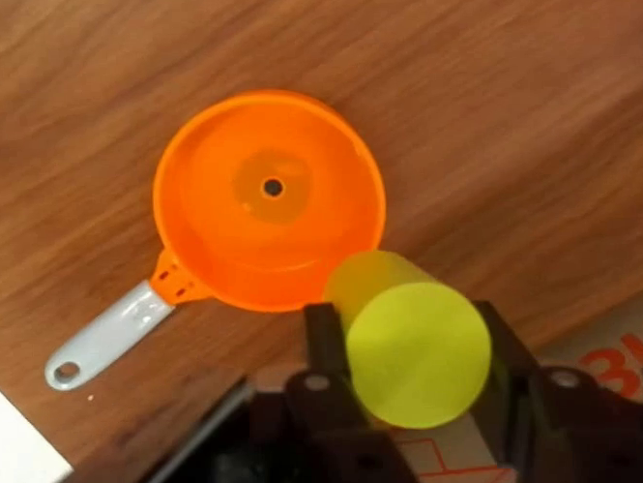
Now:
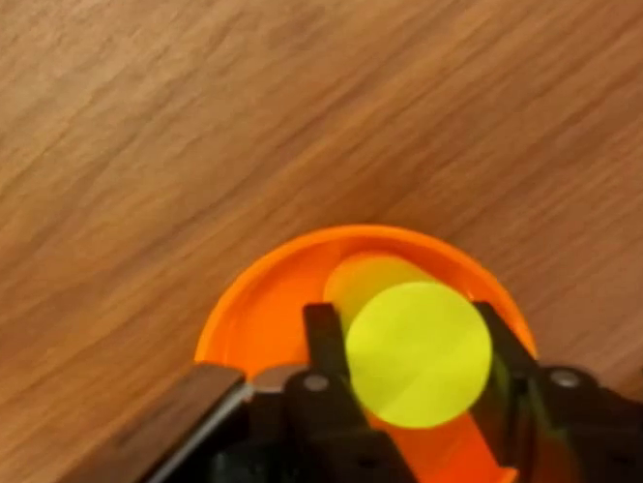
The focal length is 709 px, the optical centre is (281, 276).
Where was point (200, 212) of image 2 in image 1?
[170, 65]
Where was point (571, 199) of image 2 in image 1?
[432, 77]
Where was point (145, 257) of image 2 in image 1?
[128, 97]
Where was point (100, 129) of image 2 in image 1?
out of view
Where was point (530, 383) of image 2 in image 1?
on the gripper
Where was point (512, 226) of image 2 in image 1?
[390, 93]
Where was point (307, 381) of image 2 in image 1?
on the gripper
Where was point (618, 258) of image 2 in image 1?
[459, 122]
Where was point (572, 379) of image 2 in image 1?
on the gripper
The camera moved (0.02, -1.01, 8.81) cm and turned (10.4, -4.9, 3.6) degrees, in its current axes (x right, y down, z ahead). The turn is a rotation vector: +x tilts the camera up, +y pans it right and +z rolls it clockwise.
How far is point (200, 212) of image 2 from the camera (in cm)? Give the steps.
Match in image 1: (170, 65)
Lens distortion: small
Corrected for the turn = (170, 65) rotated by (-10.4, 4.9, -3.6) degrees = (226, 206)
Shift in x = 226 - 200 = 26 px
Pixels from centre = 226 - 281 = -55 px
Depth = (focal length × move right - pixels from centre × move ahead) / shift = (709 × 0.02 - (-55) × 8.81) / 26 = (14.18 - (-484.55)) / 26 = 498.73 / 26 = 19.2 cm
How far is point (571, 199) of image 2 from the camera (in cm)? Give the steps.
Match in image 1: (432, 77)
Lens distortion: small
Corrected for the turn = (432, 77) rotated by (-10.4, 4.9, -3.6) degrees = (482, 197)
Shift in x = 482 - 571 = -89 px
Pixels from centre = 482 - 281 = 201 px
Depth = (focal length × move right - pixels from centre × move ahead) / shift = (709 × 0.02 - 201 × 8.81) / (-89) = (14.18 - 1770.81) / (-89) = -1756.63 / (-89) = 19.7 cm
